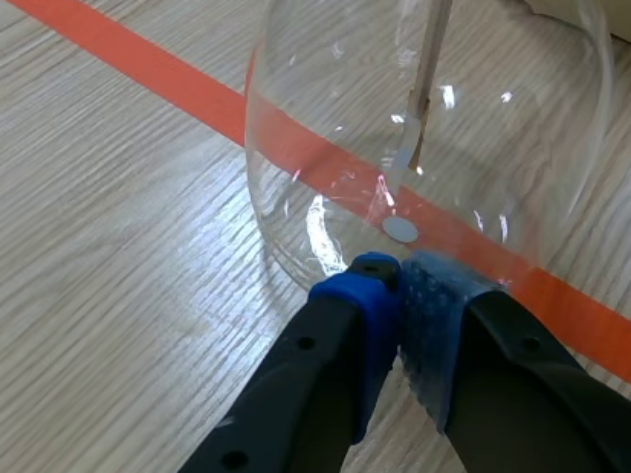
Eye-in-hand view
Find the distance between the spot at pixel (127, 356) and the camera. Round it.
17 cm.
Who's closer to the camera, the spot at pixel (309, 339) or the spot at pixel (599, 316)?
The spot at pixel (309, 339).
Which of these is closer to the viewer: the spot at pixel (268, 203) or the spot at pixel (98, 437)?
The spot at pixel (98, 437).
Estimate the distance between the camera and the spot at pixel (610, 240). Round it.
20 cm.
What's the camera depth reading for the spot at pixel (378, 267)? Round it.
12 cm.
